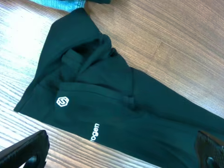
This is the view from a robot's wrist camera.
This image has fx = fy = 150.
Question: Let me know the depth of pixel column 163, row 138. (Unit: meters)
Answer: Roughly 0.341 meters.

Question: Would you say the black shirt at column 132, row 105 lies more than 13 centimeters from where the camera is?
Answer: Yep.

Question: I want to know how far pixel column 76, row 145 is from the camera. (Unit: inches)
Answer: It's roughly 12.1 inches from the lens.

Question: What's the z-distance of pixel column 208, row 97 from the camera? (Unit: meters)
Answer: Depth: 0.365 meters.

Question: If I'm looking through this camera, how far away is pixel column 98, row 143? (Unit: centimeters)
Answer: Pixel column 98, row 143 sits about 31.6 centimeters away.

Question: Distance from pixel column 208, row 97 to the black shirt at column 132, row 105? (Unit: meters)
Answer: About 0.207 meters apart.

